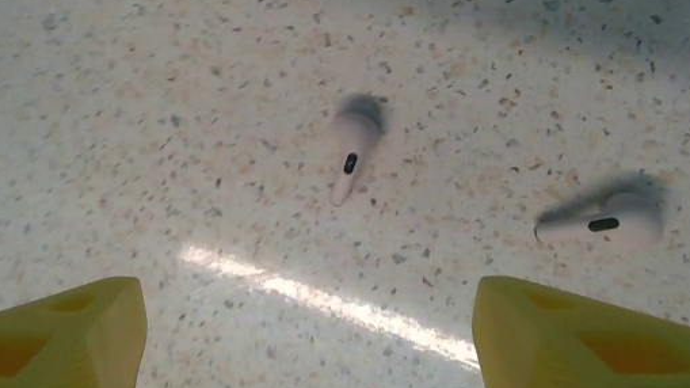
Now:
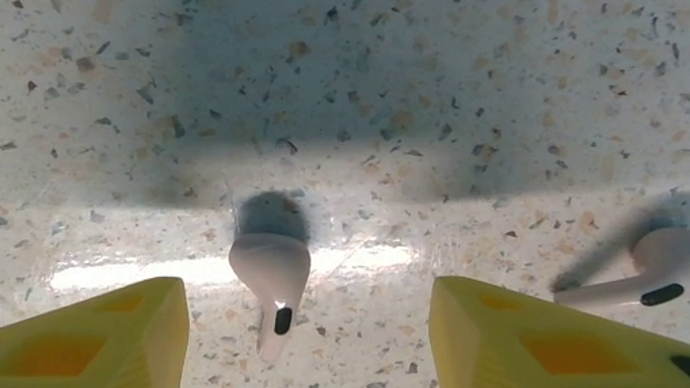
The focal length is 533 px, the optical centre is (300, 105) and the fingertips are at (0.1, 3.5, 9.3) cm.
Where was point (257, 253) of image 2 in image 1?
[348, 119]
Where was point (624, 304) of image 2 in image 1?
[578, 230]
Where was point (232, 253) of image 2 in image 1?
[332, 124]
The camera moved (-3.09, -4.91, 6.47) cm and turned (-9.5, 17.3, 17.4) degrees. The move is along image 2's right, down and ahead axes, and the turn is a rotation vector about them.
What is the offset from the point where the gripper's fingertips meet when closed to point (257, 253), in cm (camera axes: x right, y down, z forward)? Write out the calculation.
Same point in image 1: (348, 119)
Lens distortion: small
Without the rotation = (348, 119) rotated by (9.5, -17.3, -17.4) degrees = (175, 40)
Disparity in y = 40 - 253 = -213 px
Pixels from centre = 40 - 105 = -65 px
Depth = (focal length · move down - pixels from centre · move ahead) / disparity = (533 · (-4.91) - (-65) · 6.47) / (-213) = (-2617.03 - (-420.55)) / (-213) = -2196.48 / (-213) = 10.3 cm
Right of the camera = (x - centre x) · depth / focal length = (257 - 300) · 10.3 / 533 = -0.8 cm
Down from the camera = (y - centre y) · depth / focal length = (253 - 105) · 10.3 / 533 = 2.9 cm
Offset = (right, down, depth) - fingertips = (-0.8, 2.9, 10.3) - (0.1, 3.5, 9.3) = (-0.9, -0.6, 1.0) cm
If I closed now, would that point be between the fingertips? maybe
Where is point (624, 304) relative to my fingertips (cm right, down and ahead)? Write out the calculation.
Same point in image 1: (578, 230)
Lens distortion: small
Without the rotation = (578, 230) rotated by (9.5, -17.3, -17.4) degrees = (405, 77)
Disparity in y = 77 - 304 = -227 px
Pixels from centre = 77 - 105 = -28 px
Depth = (focal length · move down - pixels from centre · move ahead) / disparity = (533 · (-4.91) - (-28) · 6.47) / (-227) = (-2617.03 - (-181.16)) / (-227) = -2435.87 / (-227) = 10.7 cm
Right of the camera = (x - centre x) · depth / focal length = (624 - 300) · 10.7 / 533 = 6.5 cm
Down from the camera = (y - centre y) · depth / focal length = (304 - 105) · 10.7 / 533 = 4.0 cm
Offset = (right, down, depth) - fingertips = (6.5, 4.0, 10.7) - (0.1, 3.5, 9.3) = (6.4, 0.5, 1.4) cm
If I closed now, would that point be between the fingertips? no
